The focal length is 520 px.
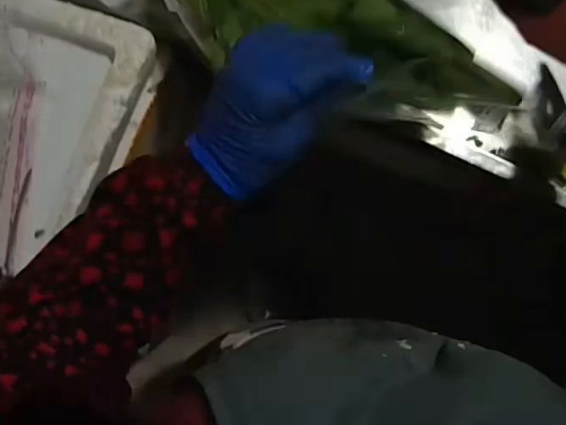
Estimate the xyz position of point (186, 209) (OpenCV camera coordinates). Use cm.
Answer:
(-6.1, -0.1, 32.8)

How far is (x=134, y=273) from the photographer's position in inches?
12.37

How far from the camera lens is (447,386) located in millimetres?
264

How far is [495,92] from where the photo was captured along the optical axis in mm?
374

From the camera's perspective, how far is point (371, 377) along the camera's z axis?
0.276 m

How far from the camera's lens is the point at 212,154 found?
0.334 metres

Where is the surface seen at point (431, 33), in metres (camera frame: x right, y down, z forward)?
(0.117, -0.142, 0.387)

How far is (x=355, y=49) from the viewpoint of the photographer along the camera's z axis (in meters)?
0.361

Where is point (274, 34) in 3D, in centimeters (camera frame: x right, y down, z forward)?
(-0.7, -13.4, 37.7)

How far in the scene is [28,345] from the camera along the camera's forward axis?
281 mm

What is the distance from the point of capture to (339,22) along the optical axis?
0.373 metres

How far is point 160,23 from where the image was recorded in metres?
0.522

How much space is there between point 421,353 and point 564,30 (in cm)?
47.5

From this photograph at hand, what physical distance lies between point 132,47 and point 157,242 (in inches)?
9.76
